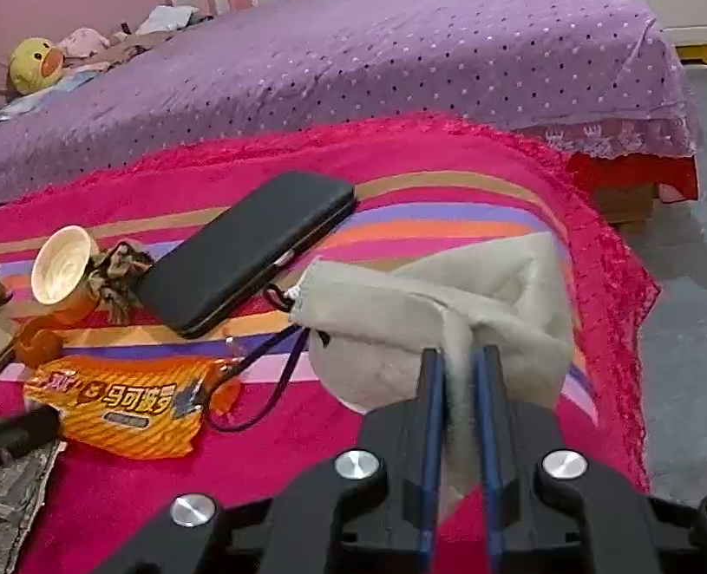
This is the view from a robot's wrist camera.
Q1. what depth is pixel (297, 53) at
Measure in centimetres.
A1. About 104.2 centimetres.

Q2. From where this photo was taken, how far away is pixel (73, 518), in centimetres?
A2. Roughly 20.8 centimetres.

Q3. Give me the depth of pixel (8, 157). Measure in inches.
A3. The depth is 48.4 inches.

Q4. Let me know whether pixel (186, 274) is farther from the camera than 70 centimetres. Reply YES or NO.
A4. NO.

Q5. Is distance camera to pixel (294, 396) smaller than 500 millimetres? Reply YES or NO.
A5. YES.

